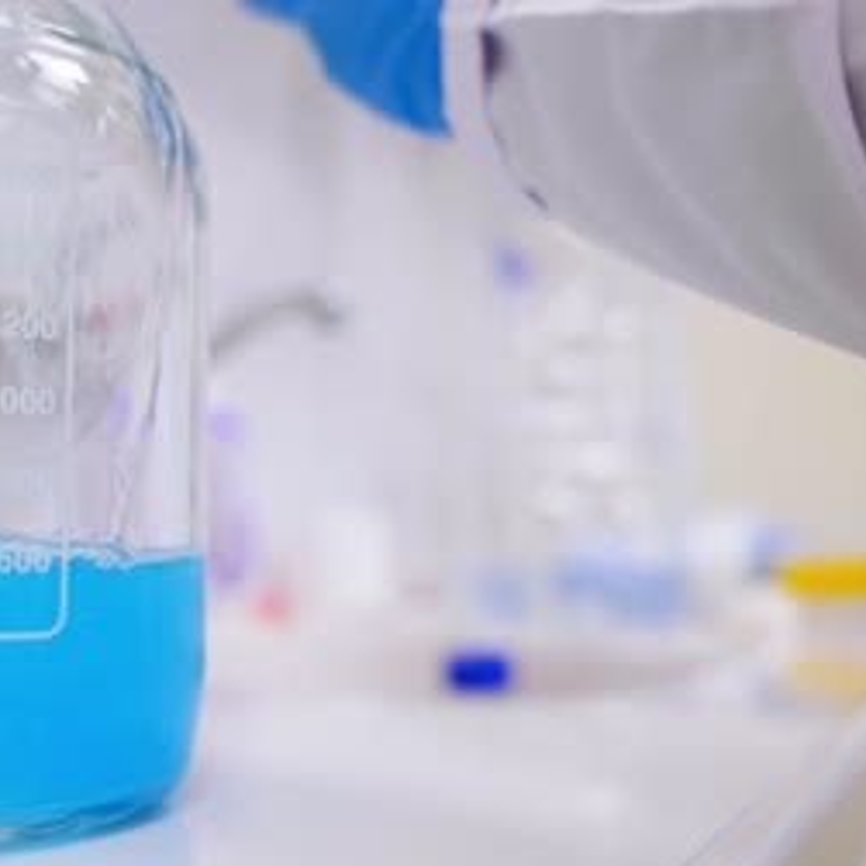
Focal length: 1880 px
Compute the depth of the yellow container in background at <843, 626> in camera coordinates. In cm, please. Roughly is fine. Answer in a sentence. The yellow container in background at <843, 626> appears at a camera distance of 97 cm.
